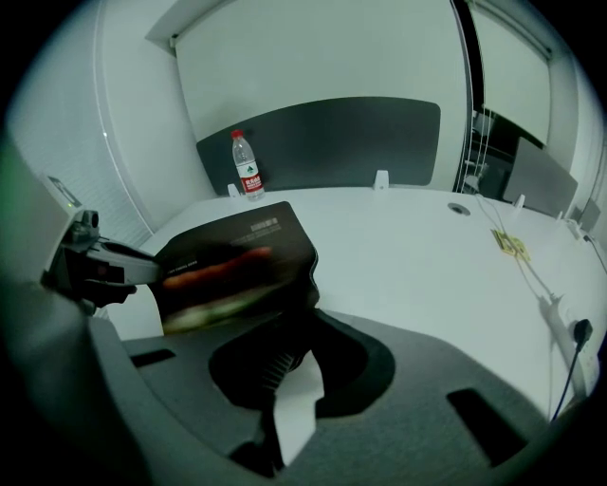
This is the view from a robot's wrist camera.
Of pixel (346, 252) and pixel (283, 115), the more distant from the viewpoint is pixel (283, 115).
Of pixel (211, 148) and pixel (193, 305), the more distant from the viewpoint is pixel (211, 148).
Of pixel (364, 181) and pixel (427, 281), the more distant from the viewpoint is pixel (364, 181).
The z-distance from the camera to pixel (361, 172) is 37.8 centimeters.
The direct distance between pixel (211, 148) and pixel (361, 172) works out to 52.8 centimeters.
